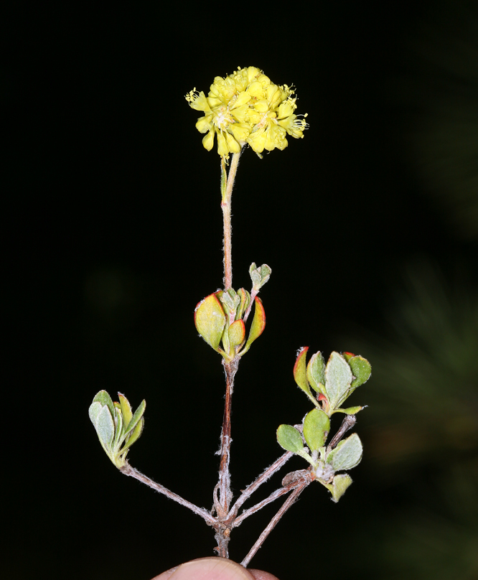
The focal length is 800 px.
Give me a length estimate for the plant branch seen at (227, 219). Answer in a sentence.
A ruler laid along the plant branch seen at (227, 219) would read about 2.4 cm.
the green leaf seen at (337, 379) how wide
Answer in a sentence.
A grasp on the green leaf seen at (337, 379) requires a jaw opening of about 0.5 cm.
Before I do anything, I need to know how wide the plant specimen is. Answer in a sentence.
A grasp on the plant specimen requires a jaw opening of about 5.0 cm.
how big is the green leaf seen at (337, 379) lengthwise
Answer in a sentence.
Tip to tip, the green leaf seen at (337, 379) measures about 1.0 cm.
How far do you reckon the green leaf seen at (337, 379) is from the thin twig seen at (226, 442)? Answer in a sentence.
The real-world distance between the green leaf seen at (337, 379) and the thin twig seen at (226, 442) is approximately 2.3 cm.
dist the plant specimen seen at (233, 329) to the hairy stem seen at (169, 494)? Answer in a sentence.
distance from the plant specimen seen at (233, 329) to the hairy stem seen at (169, 494) is roughly 3.1 cm
